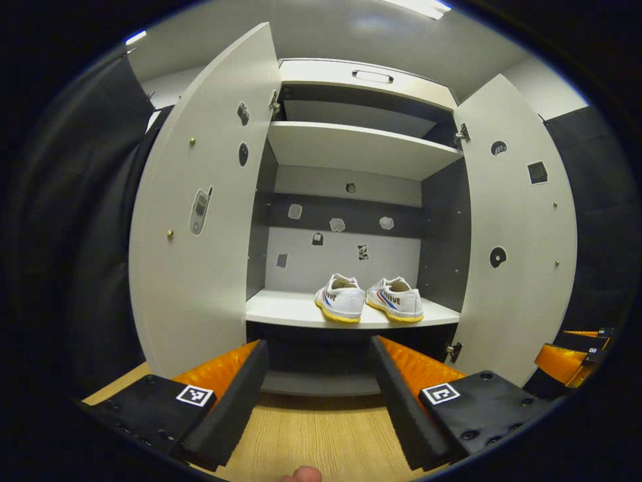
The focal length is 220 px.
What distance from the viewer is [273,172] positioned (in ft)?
1.97

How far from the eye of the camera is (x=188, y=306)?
0.579ft

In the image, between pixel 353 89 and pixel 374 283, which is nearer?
pixel 353 89

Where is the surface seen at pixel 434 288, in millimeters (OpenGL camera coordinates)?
(340, -160, -563)

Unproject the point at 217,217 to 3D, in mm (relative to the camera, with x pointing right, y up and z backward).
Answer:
(-127, 34, -240)

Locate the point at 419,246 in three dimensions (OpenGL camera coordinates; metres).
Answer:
(0.341, -0.018, -0.685)

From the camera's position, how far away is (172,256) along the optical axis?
0.498 feet

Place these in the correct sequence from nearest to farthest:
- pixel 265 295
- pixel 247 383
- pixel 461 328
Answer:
1. pixel 247 383
2. pixel 461 328
3. pixel 265 295

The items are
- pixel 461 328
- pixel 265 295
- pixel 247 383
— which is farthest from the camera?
pixel 265 295

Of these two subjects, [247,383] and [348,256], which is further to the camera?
[348,256]

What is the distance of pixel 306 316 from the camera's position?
413 mm

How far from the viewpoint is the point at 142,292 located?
10.9cm

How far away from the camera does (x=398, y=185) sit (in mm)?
677

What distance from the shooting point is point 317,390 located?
1.282 feet

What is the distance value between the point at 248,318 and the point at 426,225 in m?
0.60

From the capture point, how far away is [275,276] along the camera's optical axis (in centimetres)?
66.3

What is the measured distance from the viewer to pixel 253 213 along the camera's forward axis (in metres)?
0.45

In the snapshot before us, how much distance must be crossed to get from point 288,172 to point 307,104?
0.856 feet

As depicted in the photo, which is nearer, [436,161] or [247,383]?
[247,383]

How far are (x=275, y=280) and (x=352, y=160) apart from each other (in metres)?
0.48

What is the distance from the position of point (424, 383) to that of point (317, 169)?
2.237ft

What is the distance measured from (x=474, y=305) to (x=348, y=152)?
0.54m

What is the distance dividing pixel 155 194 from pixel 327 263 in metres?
0.58
